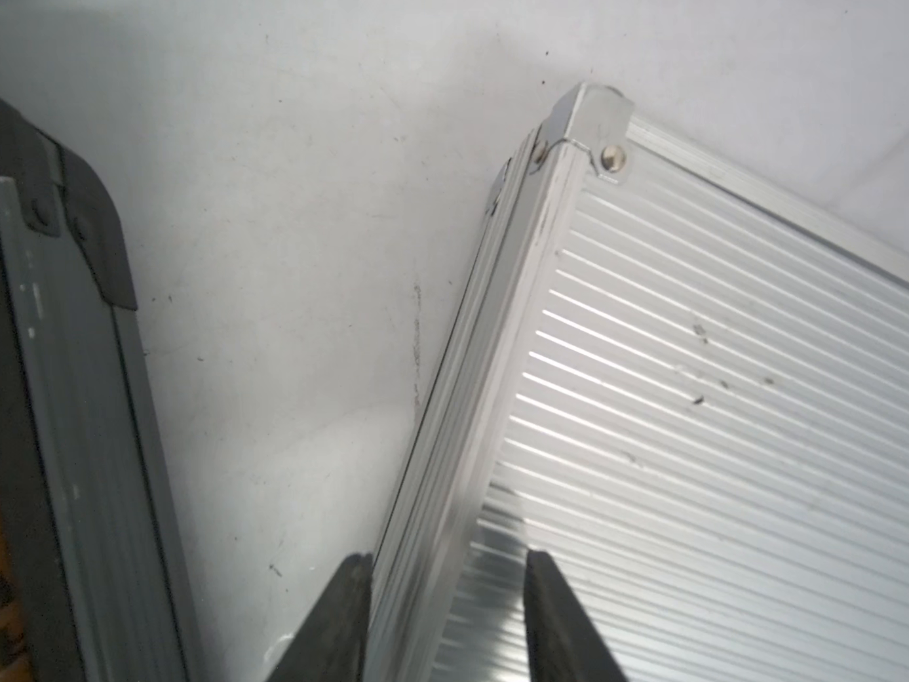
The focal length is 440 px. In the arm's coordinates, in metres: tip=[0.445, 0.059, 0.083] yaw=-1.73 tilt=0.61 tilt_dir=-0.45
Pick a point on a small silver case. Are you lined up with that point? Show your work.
Small silver case: pixel (786, 444)
Spot straight below the gripper: (451, 575)
Gap right in the picture ~ 0.095 m
Gap up in the picture ~ 0.023 m
Picture right, in the arm's axes = (cos(yaw), sin(yaw)) = (cos(-1.73), sin(-1.73)) = (-0.159, -0.987)
Picture up, in the arm's axes = (-sin(yaw), cos(yaw)) = (0.987, -0.159)
Move = gap right * picture right + gap up * picture up = 0.095 * (-0.159, -0.987) + 0.023 * (0.987, -0.159) = (0.008, -0.097) m
Goal = tip + move = (0.445, 0.059) + (0.008, -0.097) = (0.453, -0.038) m
Length of the move = sqrt(0.008**2 + (-0.097)**2) = 0.097 m
Lined up (within 0.02 m)? 0.097 >= 0.02, so no
